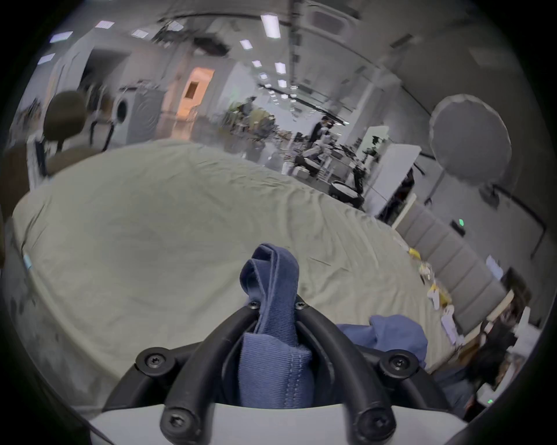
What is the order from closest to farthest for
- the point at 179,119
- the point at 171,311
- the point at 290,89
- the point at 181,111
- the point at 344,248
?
the point at 171,311 → the point at 344,248 → the point at 179,119 → the point at 181,111 → the point at 290,89

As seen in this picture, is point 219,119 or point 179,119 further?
point 219,119

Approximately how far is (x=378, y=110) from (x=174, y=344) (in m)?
7.28

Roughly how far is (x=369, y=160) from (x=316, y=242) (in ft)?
9.06

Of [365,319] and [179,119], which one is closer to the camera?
[365,319]

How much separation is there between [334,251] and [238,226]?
12.85 inches

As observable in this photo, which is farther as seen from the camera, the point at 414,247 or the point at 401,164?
the point at 401,164

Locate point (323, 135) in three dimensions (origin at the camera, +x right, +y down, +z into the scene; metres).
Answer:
(1.083, -2.141, 3.582)

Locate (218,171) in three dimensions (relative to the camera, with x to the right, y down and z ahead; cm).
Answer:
(-27.5, -23.7, 69.4)

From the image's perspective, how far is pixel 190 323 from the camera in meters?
0.20

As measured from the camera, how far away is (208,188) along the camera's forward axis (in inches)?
21.11

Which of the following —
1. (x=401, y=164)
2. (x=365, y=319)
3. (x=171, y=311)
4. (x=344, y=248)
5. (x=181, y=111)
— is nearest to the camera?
(x=171, y=311)

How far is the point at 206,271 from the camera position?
0.944 feet

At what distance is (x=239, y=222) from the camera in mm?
454

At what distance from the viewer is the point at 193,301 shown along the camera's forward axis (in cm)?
23.0

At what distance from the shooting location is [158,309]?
18.9 centimetres

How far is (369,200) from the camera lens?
3.28 meters

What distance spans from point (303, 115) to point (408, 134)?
4721 millimetres

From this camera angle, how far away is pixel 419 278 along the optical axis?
676 millimetres

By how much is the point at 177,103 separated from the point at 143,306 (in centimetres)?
803.2

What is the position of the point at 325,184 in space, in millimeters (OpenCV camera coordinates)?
(1170, -963, 3939)

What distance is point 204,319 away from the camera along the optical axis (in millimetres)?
213

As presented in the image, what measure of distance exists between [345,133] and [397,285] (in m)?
6.17
